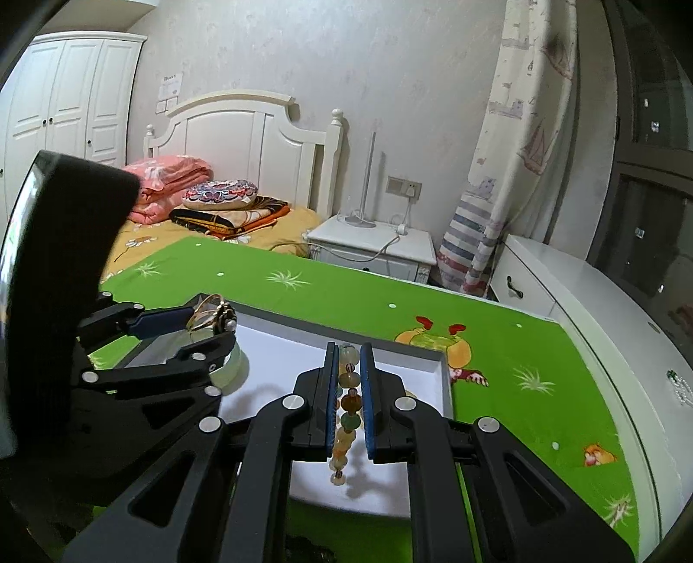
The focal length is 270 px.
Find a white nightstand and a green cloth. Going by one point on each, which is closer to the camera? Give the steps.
White nightstand: pixel (407, 259), depth ≈ 101.2 cm
Green cloth: pixel (542, 392), depth ≈ 24.8 cm
Compare the depths: 24.8 < 101.2
Closer: green cloth
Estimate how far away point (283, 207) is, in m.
1.260
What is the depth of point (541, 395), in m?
0.243
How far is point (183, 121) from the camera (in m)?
1.269
